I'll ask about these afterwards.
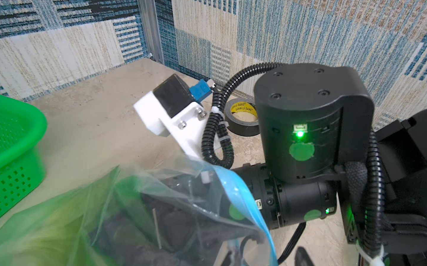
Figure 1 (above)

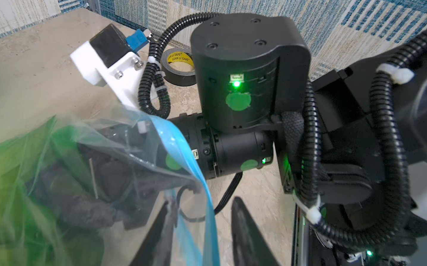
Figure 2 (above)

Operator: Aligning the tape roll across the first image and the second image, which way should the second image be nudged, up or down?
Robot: down
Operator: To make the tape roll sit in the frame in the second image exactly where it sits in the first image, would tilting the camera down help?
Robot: no
